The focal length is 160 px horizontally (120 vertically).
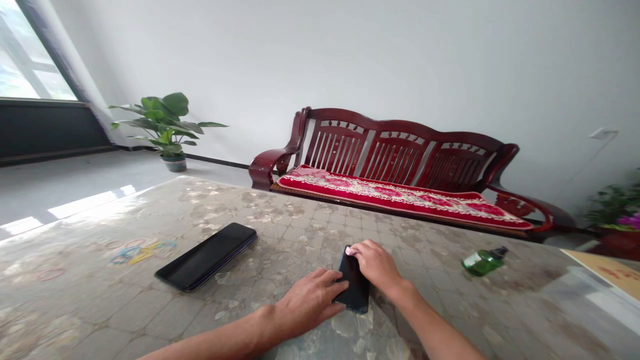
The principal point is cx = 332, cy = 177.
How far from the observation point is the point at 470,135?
1268 millimetres

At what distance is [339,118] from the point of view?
123.5 centimetres

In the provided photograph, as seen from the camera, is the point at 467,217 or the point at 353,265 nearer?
the point at 353,265

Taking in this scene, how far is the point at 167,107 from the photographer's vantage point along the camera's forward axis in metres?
1.232

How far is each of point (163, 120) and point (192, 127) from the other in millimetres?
201

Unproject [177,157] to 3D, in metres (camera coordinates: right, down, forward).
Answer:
(-1.471, -0.257, 1.499)

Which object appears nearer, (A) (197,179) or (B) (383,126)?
(A) (197,179)

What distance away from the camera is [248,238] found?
378 millimetres

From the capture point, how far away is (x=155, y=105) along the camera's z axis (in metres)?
1.193

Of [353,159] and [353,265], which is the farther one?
[353,159]

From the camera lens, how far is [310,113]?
124.9cm

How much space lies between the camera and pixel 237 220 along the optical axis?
470 millimetres

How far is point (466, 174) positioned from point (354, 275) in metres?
1.498

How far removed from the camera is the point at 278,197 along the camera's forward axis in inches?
24.29

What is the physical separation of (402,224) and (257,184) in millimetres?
796

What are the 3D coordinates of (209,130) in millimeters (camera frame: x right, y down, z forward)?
(-1129, -581, 1444)

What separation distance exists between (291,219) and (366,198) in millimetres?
543

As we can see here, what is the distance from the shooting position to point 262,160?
0.870m

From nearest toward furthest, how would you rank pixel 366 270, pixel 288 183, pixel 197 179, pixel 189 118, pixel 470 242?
pixel 366 270 < pixel 470 242 < pixel 197 179 < pixel 288 183 < pixel 189 118

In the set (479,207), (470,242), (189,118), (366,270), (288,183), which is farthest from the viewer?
(189,118)

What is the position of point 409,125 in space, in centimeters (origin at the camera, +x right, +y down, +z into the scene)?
(59.5, -54.4, 121.8)

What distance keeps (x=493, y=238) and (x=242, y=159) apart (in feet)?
6.684

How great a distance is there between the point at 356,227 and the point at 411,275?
203 mm
